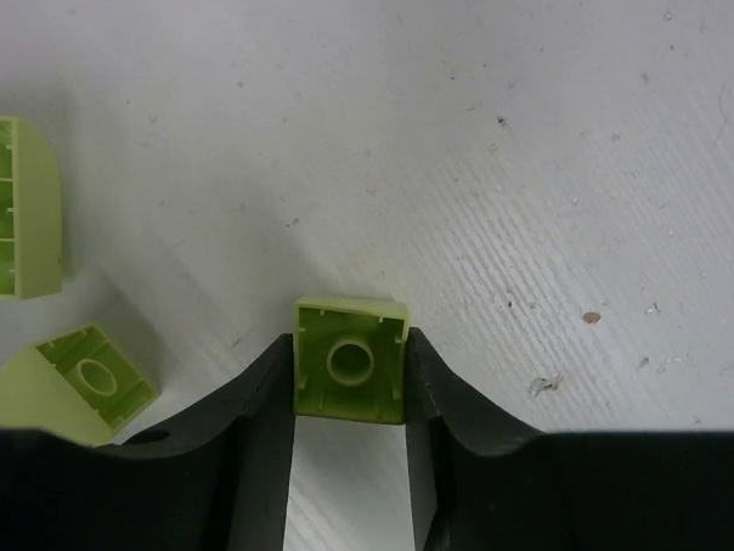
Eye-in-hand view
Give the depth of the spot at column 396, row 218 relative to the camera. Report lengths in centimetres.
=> 15.2 centimeters
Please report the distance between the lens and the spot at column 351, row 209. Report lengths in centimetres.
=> 15.1 centimeters
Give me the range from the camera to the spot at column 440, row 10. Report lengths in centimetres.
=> 14.7 centimeters
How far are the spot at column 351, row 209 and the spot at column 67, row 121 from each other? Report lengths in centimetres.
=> 9.0 centimeters
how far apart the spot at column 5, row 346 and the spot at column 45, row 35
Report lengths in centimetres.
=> 9.5 centimeters
